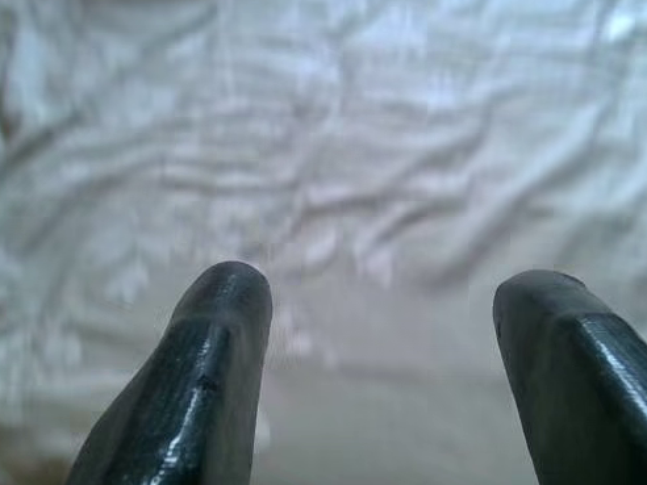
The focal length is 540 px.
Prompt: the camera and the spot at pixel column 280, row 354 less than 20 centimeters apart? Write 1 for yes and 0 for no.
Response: 0

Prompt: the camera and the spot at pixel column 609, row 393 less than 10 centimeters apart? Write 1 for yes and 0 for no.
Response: 1

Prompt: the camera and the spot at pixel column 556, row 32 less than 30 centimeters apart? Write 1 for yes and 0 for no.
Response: 0

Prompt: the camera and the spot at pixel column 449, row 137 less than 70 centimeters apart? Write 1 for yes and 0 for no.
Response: 1

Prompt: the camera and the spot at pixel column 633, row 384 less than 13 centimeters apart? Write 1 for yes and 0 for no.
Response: 1

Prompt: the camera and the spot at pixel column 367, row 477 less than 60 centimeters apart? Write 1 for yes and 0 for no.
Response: 1

